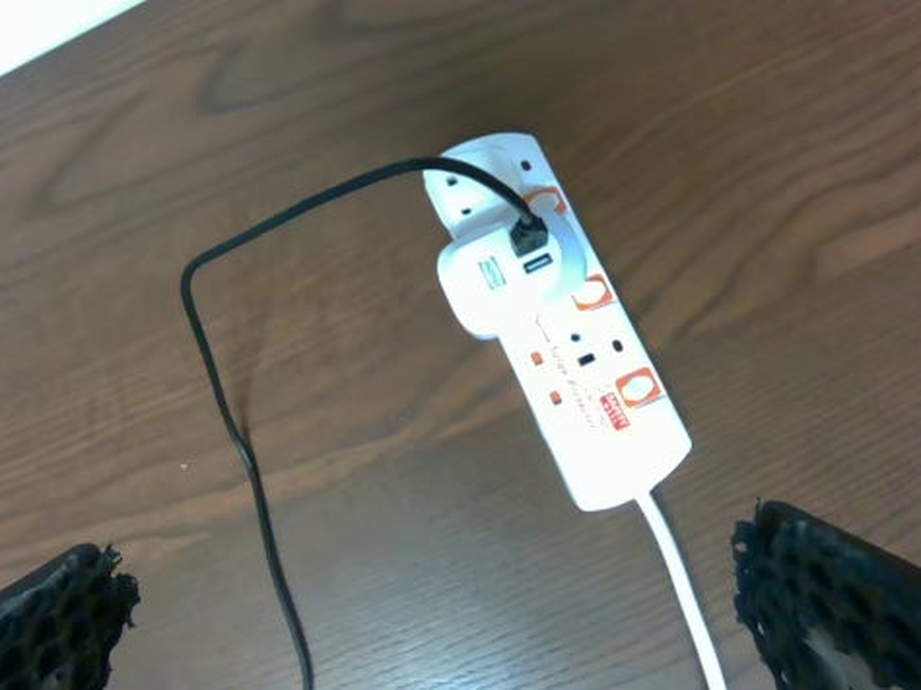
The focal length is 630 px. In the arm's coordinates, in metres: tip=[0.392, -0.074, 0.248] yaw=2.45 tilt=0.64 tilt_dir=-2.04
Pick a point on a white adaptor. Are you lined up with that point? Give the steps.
White adaptor: at (484, 282)
Spot straight below the gripper: (486, 499)
Offset right in the image: about 0.003 m
Offset up in the image: about 0.104 m
Image right, in the arm's axes = (cos(yaw), sin(yaw)) = (cos(2.45), sin(2.45)) = (-0.770, 0.638)
Image up, in the arm's axes = (-sin(yaw), cos(yaw)) = (-0.638, -0.770)
Move = offset right * image right + offset up * image up = 0.003 * (-0.770, 0.638) + 0.104 * (-0.638, -0.770) = (-0.069, -0.078) m
Goal = tip + move = (0.392, -0.074) + (-0.069, -0.078) = (0.323, -0.152) m
Distance to move = sqrt((-0.069)^2 + (-0.078)^2) = 0.104 m
Lined up (within 0.02 m)? 0.104 >= 0.02, so no
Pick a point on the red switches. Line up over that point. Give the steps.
Red switches: at (587, 294)
Spot straight below the gripper: (486, 499)
Offset right in the image: about 0.055 m
Offset up in the image: about 0.106 m
Image right, in the arm's axes = (cos(yaw), sin(yaw)) = (cos(2.45), sin(2.45)) = (-0.770, 0.638)
Image up, in the arm's axes = (-sin(yaw), cos(yaw)) = (-0.638, -0.770)
Move = offset right * image right + offset up * image up = 0.055 * (-0.770, 0.638) + 0.106 * (-0.638, -0.770) = (-0.110, -0.047) m
Goal = tip + move = (0.392, -0.074) + (-0.110, -0.047) = (0.282, -0.121) m
Distance to move = sqrt((-0.110)^2 + (-0.047)^2) = 0.120 m
Lined up before moving (within 0.02 m)? 0.120 >= 0.02, so no
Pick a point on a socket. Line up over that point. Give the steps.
Socket: at (581, 370)
Spot straight below the gripper: (486, 499)
Offset right in the image: about 0.050 m
Offset up in the image: about 0.066 m
Image right, in the arm's axes = (cos(yaw), sin(yaw)) = (cos(2.45), sin(2.45)) = (-0.770, 0.638)
Image up, in the arm's axes = (-sin(yaw), cos(yaw)) = (-0.638, -0.770)
Move = offset right * image right + offset up * image up = 0.050 * (-0.770, 0.638) + 0.066 * (-0.638, -0.770) = (-0.081, -0.019) m
Goal = tip + move = (0.392, -0.074) + (-0.081, -0.019) = (0.311, -0.093) m
Distance to move = sqrt((-0.081)^2 + (-0.019)^2) = 0.083 m
Lined up before moving (within 0.02 m)? 0.083 >= 0.02, so no
